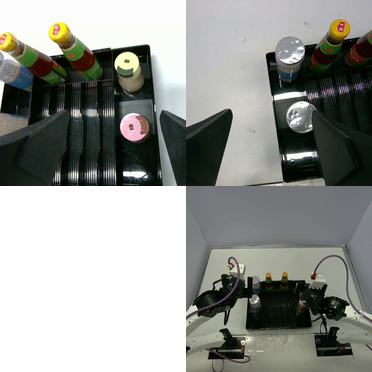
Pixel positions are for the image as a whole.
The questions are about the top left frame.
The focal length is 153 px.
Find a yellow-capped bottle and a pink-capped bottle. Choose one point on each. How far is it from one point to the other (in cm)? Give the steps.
Yellow-capped bottle: pixel (128, 73), depth ≈ 28.2 cm
Pink-capped bottle: pixel (134, 127), depth ≈ 25.5 cm
Gap across the image ≈ 9.4 cm
Depth gap = 28.2 - 25.5 = 2.7 cm
Distance = √(gap across the image² + depth gap²) = √(9.4² + 2.7²) = 9.8 cm
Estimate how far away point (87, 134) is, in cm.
37.2
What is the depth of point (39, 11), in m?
0.517
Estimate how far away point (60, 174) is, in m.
0.353
